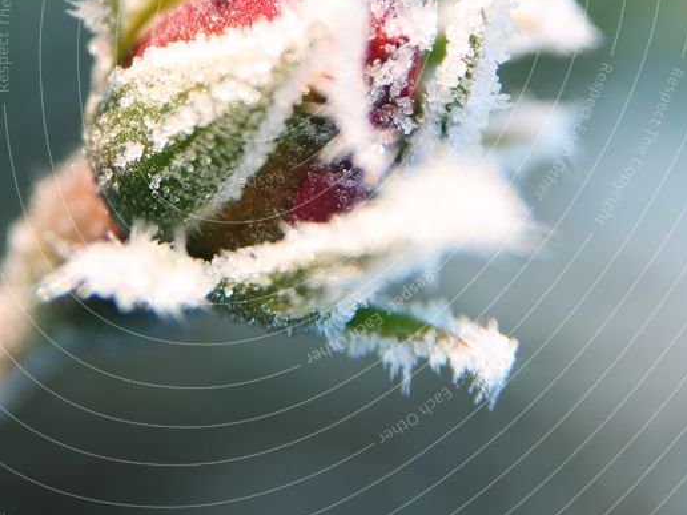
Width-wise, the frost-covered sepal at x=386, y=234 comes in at 4 millimeters.
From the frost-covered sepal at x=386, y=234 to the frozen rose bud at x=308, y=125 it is 8 millimeters.
